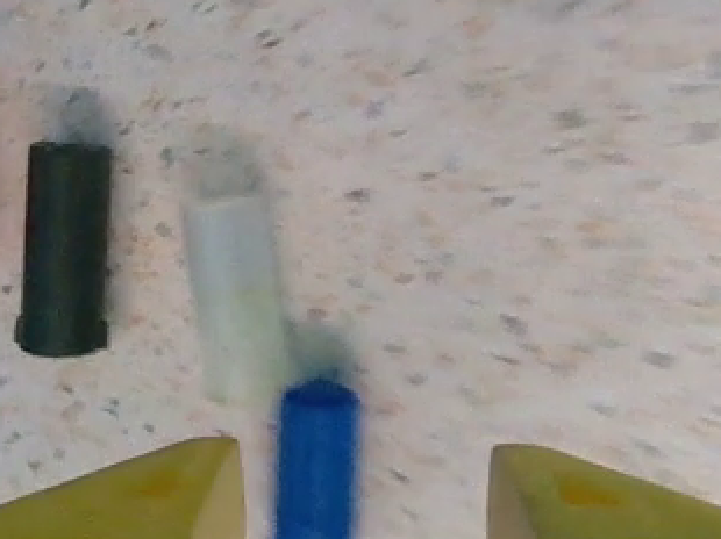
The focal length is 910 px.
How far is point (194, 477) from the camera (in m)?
0.080
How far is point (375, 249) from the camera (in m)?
0.164
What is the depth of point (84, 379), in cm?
17.6
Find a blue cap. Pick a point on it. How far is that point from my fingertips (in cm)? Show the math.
Where the fingertips would meet: at (363, 491), depth ≈ 9.3 cm
Blue cap: at (317, 414), depth ≈ 15.7 cm
Forward = object depth − fingertip depth = 15.7 − 9.3 = 6.4 cm
Right of the fingertips ≈ -0.7 cm
Down from the fingertips ≈ 1.0 cm
Straight-line distance = √(forward² + right² + down²) = √(6.4² + (-0.7)² + 1.0²) = 6.5 cm
